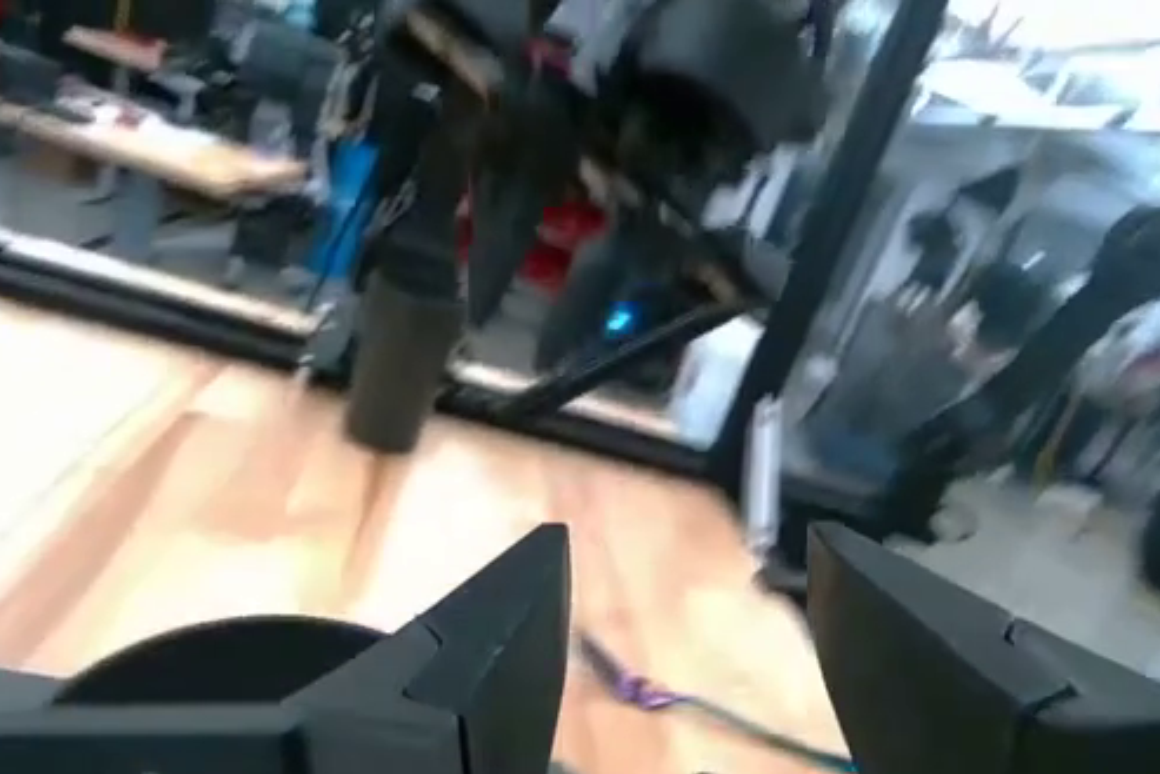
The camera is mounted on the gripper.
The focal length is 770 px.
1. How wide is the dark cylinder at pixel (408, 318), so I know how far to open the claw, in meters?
About 0.064 m.
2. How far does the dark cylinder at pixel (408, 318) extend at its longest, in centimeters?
Probably 13.1 cm.
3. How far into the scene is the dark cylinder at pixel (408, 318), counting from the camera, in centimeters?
57.3 cm or so.
